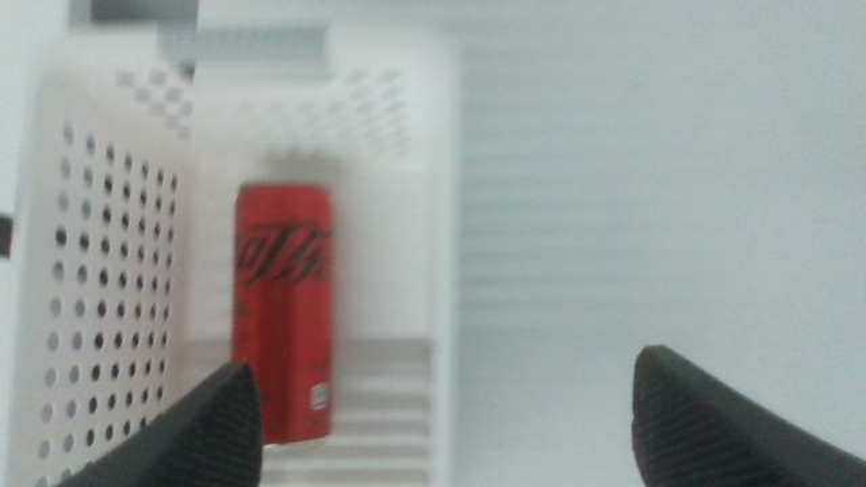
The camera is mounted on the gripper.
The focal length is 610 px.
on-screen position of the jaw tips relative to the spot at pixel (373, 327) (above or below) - Below
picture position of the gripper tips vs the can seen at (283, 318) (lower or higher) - Lower
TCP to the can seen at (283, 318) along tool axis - 167 millimetres
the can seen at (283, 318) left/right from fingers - Left: 77 millimetres
